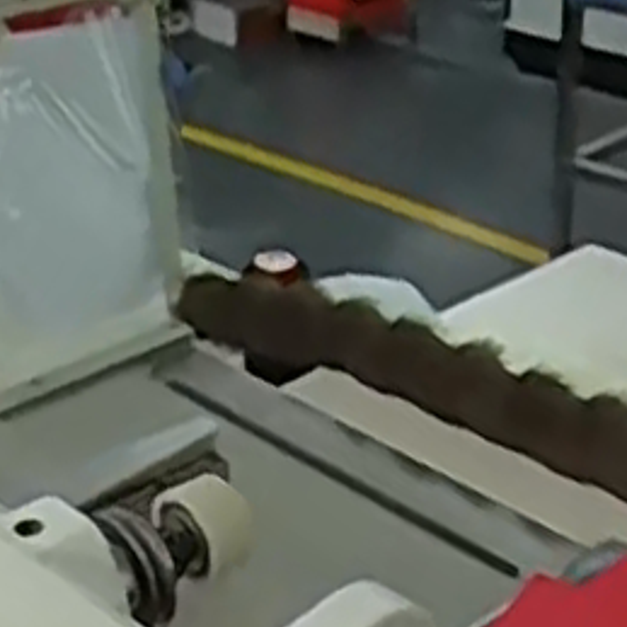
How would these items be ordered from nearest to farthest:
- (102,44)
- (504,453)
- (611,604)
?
(611,604)
(504,453)
(102,44)

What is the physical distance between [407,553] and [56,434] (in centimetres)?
19.9

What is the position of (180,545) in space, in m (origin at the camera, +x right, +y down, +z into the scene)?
(-0.026, 0.045, 0.286)

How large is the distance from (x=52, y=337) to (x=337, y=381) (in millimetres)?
273

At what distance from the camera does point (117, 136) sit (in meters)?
1.018

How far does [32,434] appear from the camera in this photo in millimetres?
780

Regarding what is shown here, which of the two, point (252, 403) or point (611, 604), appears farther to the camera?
point (252, 403)

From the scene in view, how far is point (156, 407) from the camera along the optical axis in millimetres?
814

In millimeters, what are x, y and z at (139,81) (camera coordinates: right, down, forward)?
(-116, -154, 1021)

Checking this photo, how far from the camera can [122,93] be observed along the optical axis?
101.6 cm

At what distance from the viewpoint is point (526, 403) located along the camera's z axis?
77.8cm

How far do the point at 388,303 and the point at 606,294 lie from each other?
0.502 m

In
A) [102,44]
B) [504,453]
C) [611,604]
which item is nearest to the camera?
[611,604]

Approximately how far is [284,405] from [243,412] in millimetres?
26

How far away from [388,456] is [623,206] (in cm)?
192.5

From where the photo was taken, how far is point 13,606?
0.234m

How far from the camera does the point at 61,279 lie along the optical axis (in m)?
1.035

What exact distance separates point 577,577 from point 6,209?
50.9 cm

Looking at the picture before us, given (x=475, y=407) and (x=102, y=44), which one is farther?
(x=102, y=44)

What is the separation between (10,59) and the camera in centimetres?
97.2

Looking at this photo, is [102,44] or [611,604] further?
[102,44]

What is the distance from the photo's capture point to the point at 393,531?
2.372ft

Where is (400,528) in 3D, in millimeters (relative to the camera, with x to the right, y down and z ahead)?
(42, 105, 723)
